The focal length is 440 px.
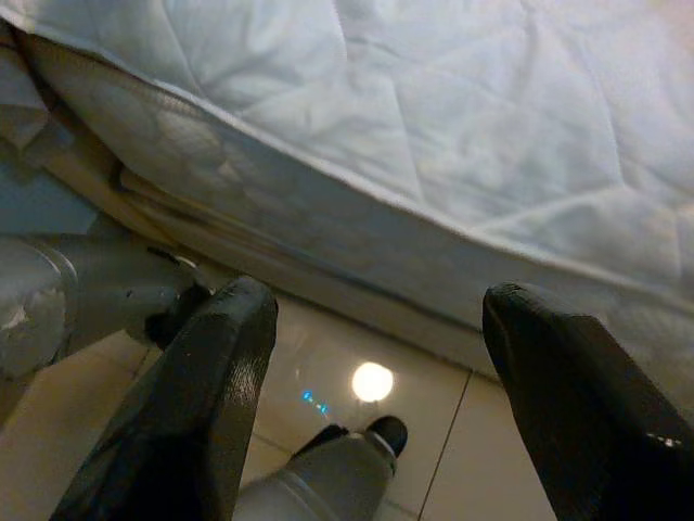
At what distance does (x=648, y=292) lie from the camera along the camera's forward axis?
0.973ft

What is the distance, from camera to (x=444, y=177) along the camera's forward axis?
0.286 metres

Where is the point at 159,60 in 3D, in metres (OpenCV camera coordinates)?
(-0.138, -0.148, 0.332)

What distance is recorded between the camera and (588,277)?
0.992ft

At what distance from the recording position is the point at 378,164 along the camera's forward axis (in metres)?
0.295

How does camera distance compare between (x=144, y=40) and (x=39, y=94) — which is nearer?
(x=144, y=40)

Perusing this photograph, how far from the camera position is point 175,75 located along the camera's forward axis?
0.334m

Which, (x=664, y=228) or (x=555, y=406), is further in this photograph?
(x=664, y=228)

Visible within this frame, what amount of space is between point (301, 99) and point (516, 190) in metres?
0.154

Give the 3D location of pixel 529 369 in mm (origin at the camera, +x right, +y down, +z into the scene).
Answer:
(34, 21, 82)

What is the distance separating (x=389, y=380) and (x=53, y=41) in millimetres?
637

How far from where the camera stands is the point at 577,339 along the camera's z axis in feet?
0.232

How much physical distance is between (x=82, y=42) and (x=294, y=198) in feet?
0.644

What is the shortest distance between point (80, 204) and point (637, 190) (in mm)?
759

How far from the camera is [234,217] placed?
51.1 cm

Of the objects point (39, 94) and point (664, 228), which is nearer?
point (664, 228)

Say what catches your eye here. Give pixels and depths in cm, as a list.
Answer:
- tiled floor (425, 404): 74.6 cm

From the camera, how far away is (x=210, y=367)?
0.066 m
